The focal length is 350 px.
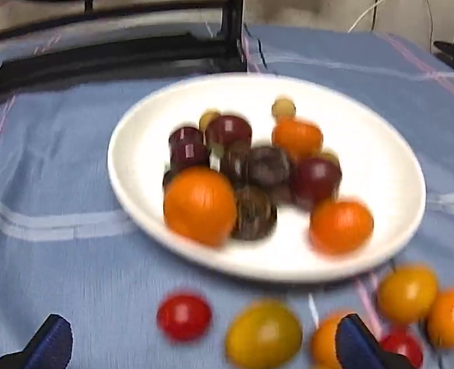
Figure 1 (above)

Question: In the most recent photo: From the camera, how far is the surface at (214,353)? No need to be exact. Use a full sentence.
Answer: Relative to the camera, the surface at (214,353) sits at a depth of 18 cm.

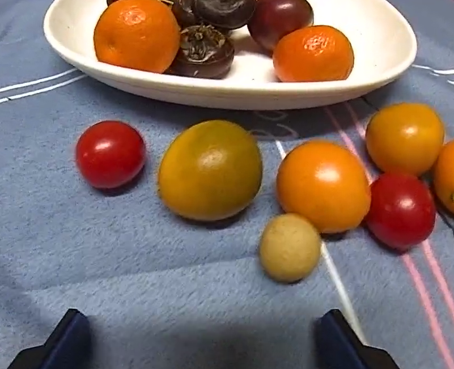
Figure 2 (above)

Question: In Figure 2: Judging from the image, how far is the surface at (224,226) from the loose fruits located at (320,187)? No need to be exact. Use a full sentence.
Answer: The distance separating the surface at (224,226) and the loose fruits located at (320,187) is roughly 4 cm.

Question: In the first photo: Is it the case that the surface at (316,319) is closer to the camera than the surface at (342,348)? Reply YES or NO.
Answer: NO

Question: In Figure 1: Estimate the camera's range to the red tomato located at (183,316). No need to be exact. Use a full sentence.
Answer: The distance between the camera and the red tomato located at (183,316) comes out to 17 cm.

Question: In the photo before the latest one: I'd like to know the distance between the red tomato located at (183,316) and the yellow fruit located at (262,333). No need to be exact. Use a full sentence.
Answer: Between the red tomato located at (183,316) and the yellow fruit located at (262,333), the distance is 4 cm.

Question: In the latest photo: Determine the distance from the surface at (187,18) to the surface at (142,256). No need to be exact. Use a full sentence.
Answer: Going straight from the surface at (187,18) to the surface at (142,256) covers 14 cm.

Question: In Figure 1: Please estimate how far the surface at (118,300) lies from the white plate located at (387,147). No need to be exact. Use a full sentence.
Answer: Going straight from the surface at (118,300) to the white plate located at (387,147) covers 26 cm.

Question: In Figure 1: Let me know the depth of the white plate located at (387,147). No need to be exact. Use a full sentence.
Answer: Looking through the camera, the white plate located at (387,147) is about 30 cm away.

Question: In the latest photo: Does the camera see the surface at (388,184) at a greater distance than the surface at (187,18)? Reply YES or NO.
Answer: NO

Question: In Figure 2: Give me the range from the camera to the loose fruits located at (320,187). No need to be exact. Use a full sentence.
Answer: The loose fruits located at (320,187) lie at roughly 12 cm from the camera.

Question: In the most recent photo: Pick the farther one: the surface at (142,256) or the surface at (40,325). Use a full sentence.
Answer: Depth comparison of the surface at (142,256) and the surface at (40,325): the farther is the surface at (142,256).

